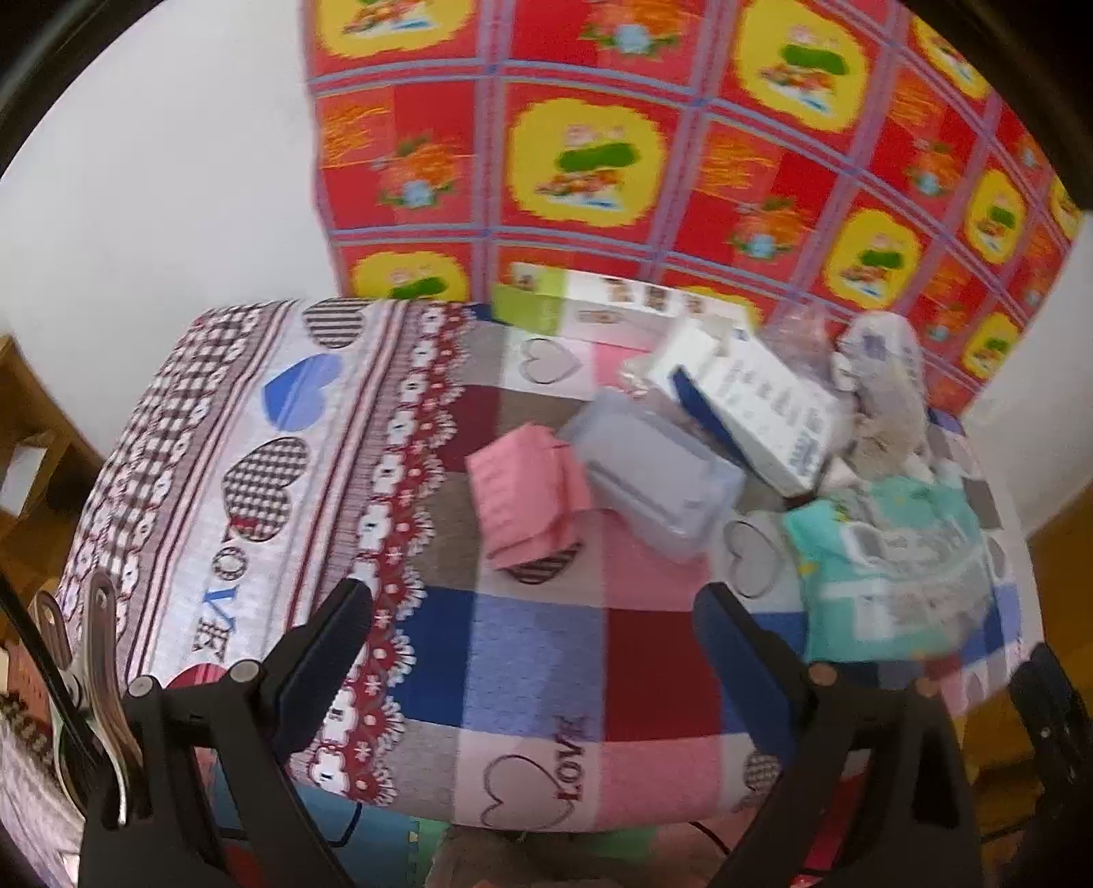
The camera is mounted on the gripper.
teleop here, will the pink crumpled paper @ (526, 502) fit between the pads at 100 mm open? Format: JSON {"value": true}
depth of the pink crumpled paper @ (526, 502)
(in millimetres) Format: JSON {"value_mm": 234}
